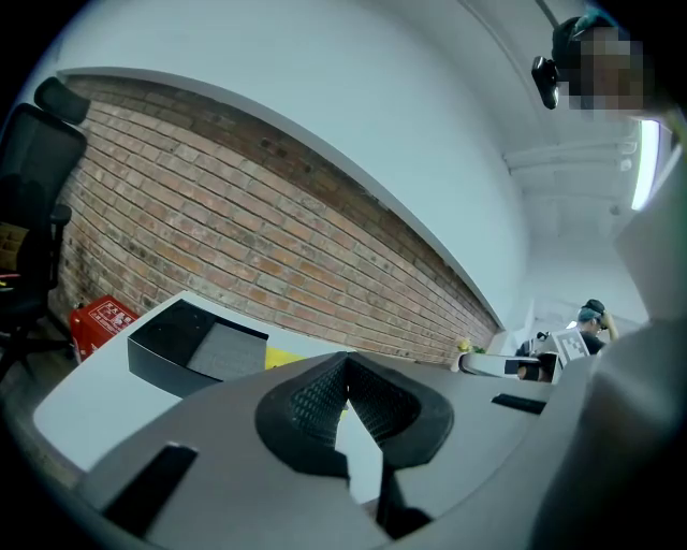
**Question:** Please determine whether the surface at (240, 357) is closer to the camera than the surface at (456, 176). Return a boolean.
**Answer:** True

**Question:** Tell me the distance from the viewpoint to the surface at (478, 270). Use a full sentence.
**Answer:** The distance between the camera and the surface at (478, 270) comes out to 935 mm.

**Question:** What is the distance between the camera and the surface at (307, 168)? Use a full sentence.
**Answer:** The depth of the surface at (307, 168) is 551 mm.

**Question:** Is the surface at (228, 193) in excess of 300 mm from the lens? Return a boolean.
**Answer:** True

